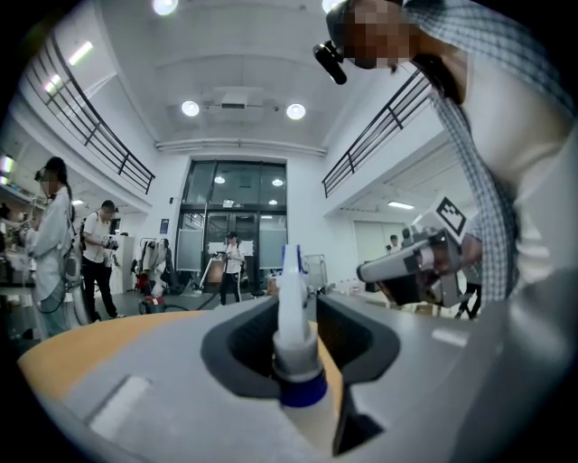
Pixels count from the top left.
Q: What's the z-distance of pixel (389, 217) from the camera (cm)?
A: roughly 472.5 centimetres
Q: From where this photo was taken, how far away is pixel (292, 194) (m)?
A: roughly 3.947 metres
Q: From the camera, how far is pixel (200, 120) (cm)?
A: roughly 275.4 centimetres
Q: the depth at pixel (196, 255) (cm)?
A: roughly 323.3 centimetres
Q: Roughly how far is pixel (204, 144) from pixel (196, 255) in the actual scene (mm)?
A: roughly 3303 millimetres
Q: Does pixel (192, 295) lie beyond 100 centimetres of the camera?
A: yes
